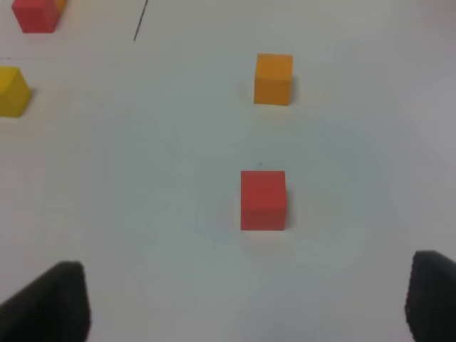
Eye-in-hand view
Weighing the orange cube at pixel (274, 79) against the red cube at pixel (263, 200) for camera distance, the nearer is the red cube.
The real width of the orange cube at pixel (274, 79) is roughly 1.6 in.
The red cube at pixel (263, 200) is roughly 1.6 in across.
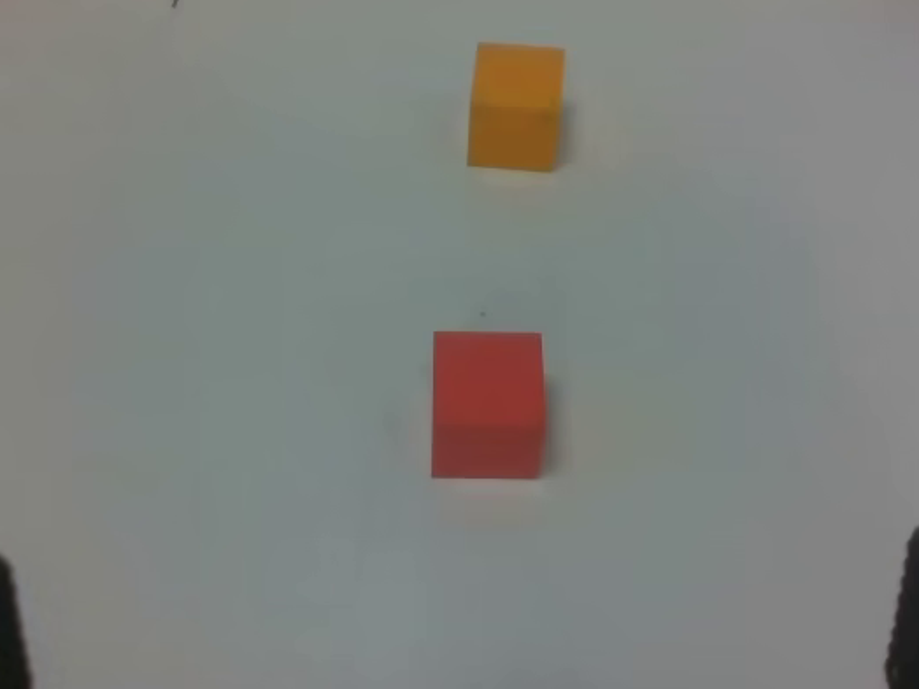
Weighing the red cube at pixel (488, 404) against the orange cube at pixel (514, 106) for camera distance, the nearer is the red cube.
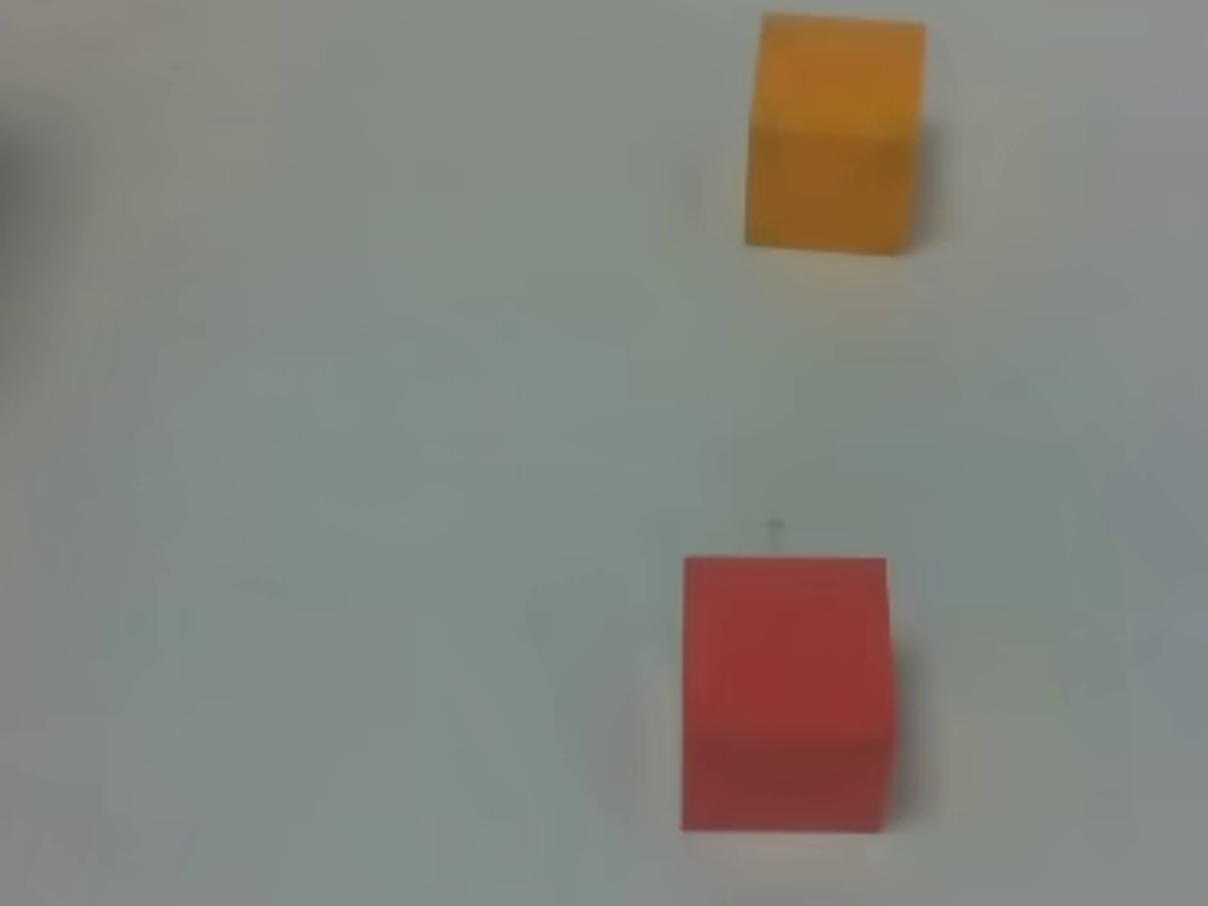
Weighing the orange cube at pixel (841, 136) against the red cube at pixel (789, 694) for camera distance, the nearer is the red cube.
